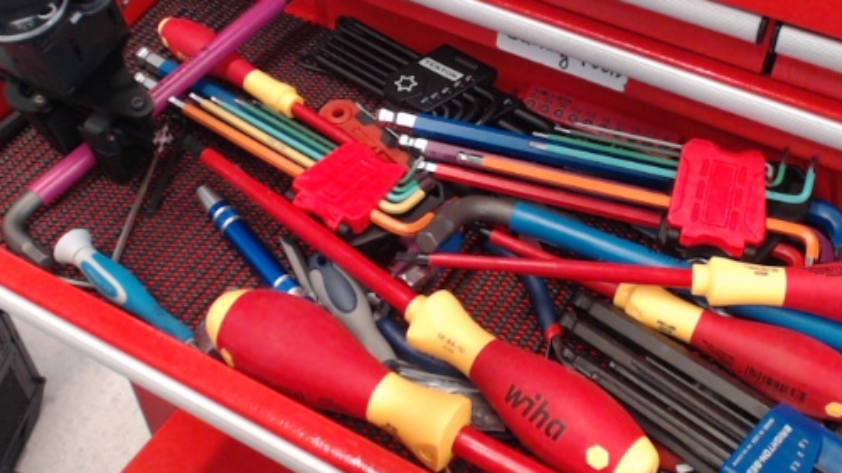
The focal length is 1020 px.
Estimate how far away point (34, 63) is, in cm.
44.4
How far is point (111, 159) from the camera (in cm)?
48.0
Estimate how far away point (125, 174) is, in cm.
49.4
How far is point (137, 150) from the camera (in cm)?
50.4
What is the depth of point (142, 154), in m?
0.509
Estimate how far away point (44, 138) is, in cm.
50.6
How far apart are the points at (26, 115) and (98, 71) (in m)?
0.053
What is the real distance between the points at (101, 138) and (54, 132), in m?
0.054
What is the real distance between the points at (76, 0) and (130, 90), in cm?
4.5
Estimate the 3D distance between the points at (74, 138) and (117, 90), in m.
0.076
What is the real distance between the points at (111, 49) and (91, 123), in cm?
3.5
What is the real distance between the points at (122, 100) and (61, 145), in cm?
7.7
